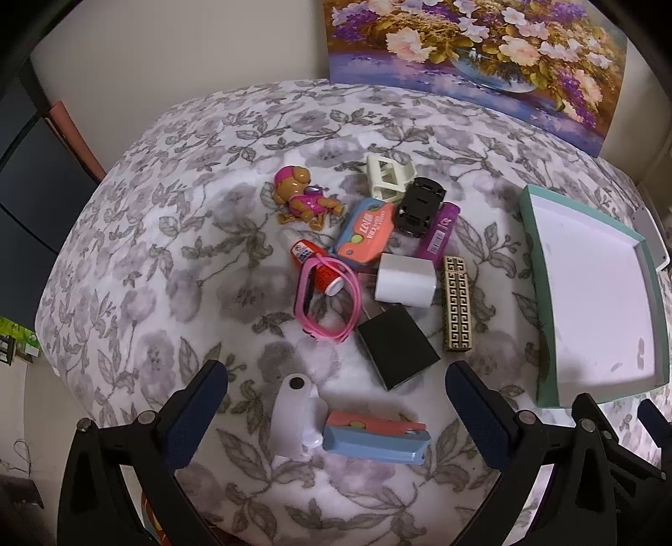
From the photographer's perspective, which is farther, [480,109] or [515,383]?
[480,109]

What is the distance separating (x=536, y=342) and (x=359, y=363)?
0.540ft

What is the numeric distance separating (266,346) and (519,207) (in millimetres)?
306

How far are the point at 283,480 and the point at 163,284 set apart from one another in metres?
0.231

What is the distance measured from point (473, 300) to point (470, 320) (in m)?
0.027

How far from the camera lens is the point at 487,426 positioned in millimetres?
71

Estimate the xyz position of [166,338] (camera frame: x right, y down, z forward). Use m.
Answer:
(-0.170, 0.050, 0.216)

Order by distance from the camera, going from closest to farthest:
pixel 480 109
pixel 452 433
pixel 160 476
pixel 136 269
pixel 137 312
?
1. pixel 160 476
2. pixel 452 433
3. pixel 137 312
4. pixel 136 269
5. pixel 480 109

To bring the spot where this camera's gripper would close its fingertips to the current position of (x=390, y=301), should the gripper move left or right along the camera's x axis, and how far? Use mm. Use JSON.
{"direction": "right", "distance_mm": 41}

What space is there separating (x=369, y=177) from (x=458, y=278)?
0.417ft

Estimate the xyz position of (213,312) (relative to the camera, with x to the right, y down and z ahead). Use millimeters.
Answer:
(-113, 23, 222)

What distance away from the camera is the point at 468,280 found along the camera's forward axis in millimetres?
209

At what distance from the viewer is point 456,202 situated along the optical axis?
0.800 feet

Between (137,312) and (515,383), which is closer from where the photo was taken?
(515,383)

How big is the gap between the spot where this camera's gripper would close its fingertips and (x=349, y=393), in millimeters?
70

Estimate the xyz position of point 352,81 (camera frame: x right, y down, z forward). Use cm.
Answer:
(3.3, -39.9, 38.0)

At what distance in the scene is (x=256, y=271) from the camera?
23.4 cm

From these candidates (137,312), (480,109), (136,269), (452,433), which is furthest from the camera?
(480,109)

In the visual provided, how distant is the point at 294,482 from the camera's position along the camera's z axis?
157mm

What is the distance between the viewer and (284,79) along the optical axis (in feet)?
1.420

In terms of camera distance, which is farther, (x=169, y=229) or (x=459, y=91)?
(x=459, y=91)

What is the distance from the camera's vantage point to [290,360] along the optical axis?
7.81 inches

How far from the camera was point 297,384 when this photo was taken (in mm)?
157

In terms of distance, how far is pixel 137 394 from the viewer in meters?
0.194

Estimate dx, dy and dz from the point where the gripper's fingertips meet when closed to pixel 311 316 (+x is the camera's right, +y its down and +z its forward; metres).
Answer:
(-0.019, -0.012, 0.081)

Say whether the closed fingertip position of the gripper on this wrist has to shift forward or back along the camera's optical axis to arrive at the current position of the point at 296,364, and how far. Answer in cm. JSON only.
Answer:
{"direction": "forward", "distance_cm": 6.6}

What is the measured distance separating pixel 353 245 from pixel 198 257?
0.167 metres
